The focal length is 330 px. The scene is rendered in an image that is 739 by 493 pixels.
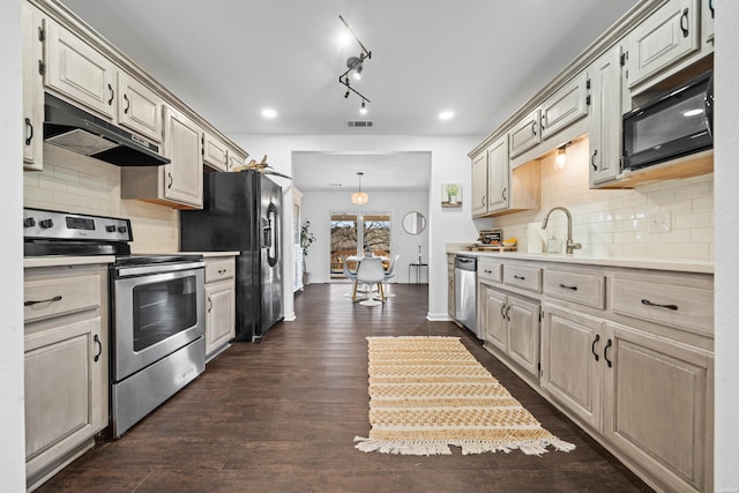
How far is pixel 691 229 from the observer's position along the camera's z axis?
66.3 inches

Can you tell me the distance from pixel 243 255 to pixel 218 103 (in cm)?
160

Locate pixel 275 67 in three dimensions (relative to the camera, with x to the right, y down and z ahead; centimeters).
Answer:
(-78, -149, 271)

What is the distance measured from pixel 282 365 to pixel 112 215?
1685 mm

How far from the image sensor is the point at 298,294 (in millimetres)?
6426

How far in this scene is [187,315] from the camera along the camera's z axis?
2285 mm

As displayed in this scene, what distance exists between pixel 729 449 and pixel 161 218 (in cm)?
355

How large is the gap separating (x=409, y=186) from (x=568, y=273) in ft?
21.7

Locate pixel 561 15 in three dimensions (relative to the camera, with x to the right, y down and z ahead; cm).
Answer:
(123, -148, 209)

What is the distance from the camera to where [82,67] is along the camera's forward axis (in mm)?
1822

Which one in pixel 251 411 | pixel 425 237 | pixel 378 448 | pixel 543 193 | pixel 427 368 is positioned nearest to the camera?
pixel 378 448

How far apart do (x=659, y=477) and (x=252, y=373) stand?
231 centimetres

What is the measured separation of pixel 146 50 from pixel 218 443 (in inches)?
108

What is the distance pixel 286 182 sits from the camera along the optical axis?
4227 mm

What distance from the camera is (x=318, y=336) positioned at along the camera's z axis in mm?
3402

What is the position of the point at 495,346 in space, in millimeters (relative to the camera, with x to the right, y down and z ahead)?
(1065, 846, 2742)

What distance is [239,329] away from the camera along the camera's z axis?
321cm

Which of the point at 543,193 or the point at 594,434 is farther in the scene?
the point at 543,193

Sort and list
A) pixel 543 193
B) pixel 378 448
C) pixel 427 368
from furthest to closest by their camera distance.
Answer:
pixel 543 193, pixel 427 368, pixel 378 448

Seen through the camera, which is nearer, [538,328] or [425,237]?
[538,328]

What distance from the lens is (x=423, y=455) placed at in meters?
1.49

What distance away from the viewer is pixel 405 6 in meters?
2.03

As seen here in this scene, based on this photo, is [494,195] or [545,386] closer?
[545,386]
